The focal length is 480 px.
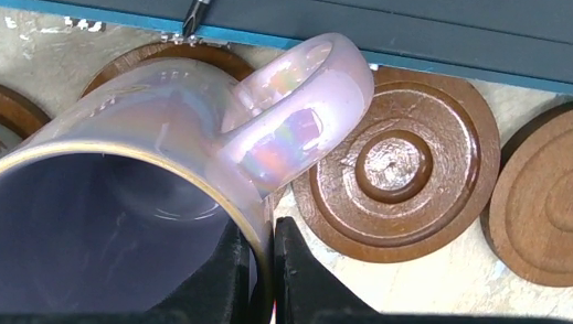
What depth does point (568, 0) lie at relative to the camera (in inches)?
7.80

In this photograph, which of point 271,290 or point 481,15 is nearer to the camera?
point 271,290

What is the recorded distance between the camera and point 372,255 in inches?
10.38

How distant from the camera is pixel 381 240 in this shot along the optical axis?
10.35 inches

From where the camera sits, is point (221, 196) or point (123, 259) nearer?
point (221, 196)

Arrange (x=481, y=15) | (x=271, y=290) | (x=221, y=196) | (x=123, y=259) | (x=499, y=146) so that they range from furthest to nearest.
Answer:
(x=499, y=146), (x=481, y=15), (x=123, y=259), (x=221, y=196), (x=271, y=290)

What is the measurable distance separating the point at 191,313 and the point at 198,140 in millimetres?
56

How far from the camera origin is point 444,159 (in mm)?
252

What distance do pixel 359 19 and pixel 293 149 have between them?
0.082 meters

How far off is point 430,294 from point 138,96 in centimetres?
22.1

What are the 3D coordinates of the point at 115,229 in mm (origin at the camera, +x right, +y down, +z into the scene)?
(-63, 25, 173)

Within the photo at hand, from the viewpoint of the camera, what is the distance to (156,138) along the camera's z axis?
0.371ft

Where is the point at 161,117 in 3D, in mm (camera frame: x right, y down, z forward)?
(-33, -12, 126)

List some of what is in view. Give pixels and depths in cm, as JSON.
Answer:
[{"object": "coaster", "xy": [167, 53], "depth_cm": 21.8}, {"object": "pink cup", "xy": [156, 152], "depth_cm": 10.7}]

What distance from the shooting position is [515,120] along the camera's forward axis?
0.851 feet

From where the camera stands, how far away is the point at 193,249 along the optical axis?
0.176 metres

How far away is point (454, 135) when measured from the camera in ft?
0.812

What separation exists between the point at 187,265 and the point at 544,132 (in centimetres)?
19.4
